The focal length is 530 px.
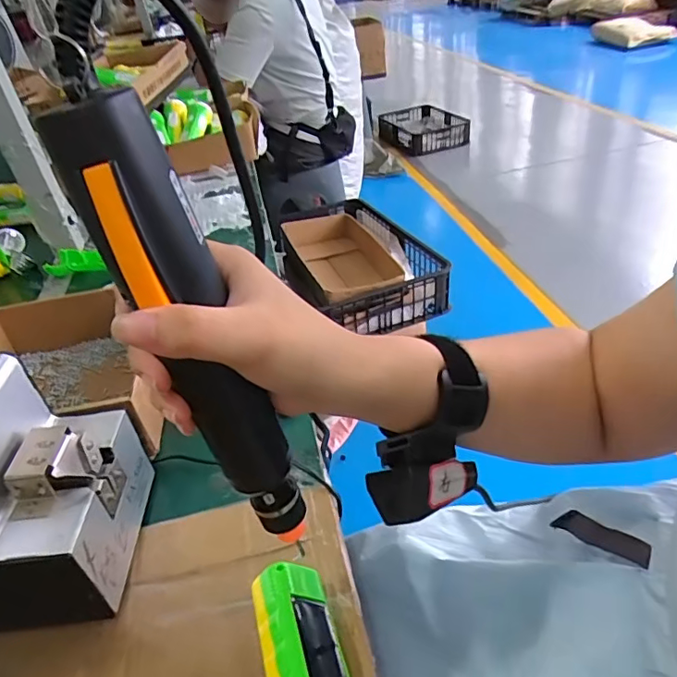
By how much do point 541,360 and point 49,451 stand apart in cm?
32.1

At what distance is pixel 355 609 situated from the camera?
34.5cm

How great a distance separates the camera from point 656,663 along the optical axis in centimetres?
27.2

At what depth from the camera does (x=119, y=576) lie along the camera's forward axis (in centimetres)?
36.2

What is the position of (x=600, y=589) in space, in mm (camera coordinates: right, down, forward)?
(180, 173, 363)

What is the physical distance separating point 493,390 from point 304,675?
18.3 centimetres

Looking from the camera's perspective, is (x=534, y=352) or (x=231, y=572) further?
(x=231, y=572)

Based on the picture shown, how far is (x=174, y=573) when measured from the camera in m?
0.378

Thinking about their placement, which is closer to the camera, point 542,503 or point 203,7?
point 542,503

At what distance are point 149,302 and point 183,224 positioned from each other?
0.036 meters

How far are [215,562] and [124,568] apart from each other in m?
0.062

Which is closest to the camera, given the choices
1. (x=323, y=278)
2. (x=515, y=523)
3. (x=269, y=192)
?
(x=515, y=523)

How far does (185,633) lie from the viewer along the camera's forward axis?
0.343m

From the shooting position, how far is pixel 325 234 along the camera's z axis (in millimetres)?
1521

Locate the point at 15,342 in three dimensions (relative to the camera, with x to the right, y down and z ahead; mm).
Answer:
(-365, 5, 597)

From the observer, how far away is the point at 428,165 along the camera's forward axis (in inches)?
109.56

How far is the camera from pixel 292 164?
5.505 ft

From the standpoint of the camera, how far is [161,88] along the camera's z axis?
3.830 feet

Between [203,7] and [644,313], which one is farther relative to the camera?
[203,7]

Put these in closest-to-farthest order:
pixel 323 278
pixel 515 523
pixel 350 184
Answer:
pixel 515 523 → pixel 323 278 → pixel 350 184

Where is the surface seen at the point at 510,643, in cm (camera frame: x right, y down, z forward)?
(12.9, 22.9, 39.7)

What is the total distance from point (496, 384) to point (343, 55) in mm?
2006

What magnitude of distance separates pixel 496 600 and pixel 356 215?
1.318m
